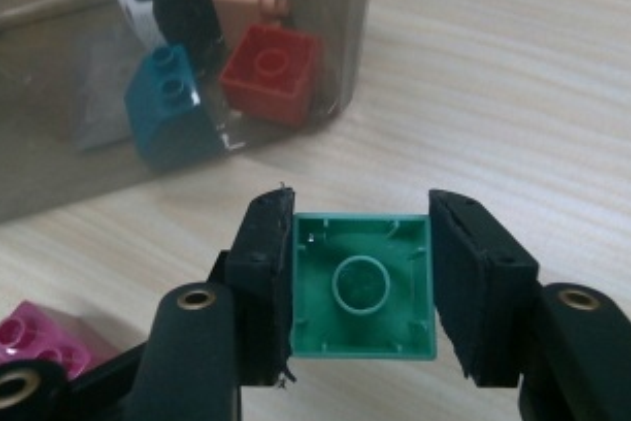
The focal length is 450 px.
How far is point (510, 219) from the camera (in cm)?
17.1
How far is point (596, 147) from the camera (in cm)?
18.2
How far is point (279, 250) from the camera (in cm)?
7.8
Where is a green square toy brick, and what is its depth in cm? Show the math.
Location: (361, 252)
Endpoints: (362, 358), (365, 215)
Apparent size = √((365 - 362)² + (358 - 215)²) = 143 px
Physical size ≈ 3.0 cm
Distance from the camera = focal length · physical size / apparent size = 450 · 3.0 / 143 = 9.4 cm
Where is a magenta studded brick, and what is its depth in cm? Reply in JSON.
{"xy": [40, 335], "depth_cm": 13.3}
